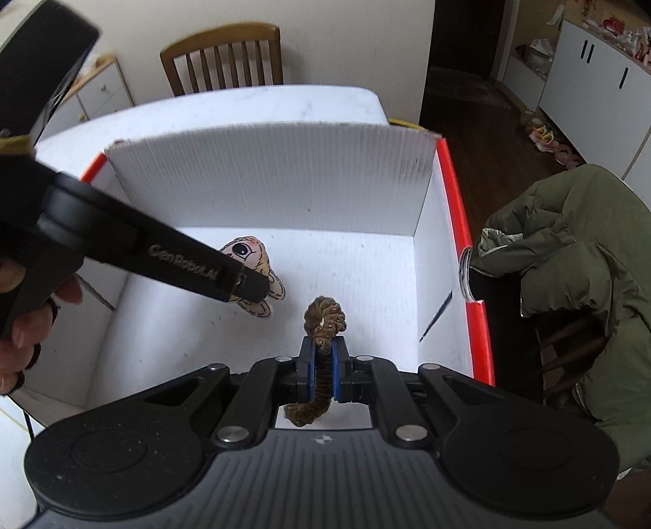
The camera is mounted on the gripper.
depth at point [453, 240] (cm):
14.4
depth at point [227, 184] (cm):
23.2
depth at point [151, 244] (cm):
8.4
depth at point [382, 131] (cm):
18.2
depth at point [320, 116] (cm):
38.6
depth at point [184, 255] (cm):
9.4
